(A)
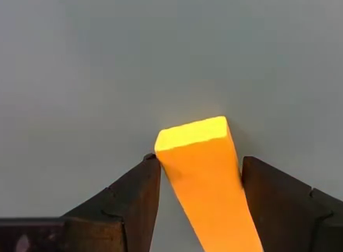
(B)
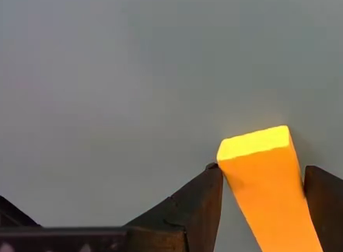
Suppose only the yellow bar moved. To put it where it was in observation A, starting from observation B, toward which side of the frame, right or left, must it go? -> left
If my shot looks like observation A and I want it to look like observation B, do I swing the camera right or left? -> left
